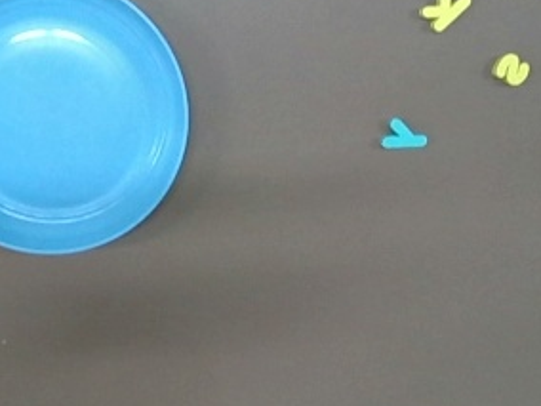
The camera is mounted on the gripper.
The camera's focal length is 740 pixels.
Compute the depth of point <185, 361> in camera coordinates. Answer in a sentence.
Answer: That's 58.6 centimetres.
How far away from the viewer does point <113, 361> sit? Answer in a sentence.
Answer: It's roughly 57.6 centimetres from the lens.
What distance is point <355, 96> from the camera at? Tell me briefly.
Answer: 55.9 centimetres, roughly.
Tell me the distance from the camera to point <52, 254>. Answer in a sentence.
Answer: Point <52, 254> sits about 52.5 centimetres away.
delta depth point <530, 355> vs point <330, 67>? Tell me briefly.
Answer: Around 8.6 centimetres, I think.
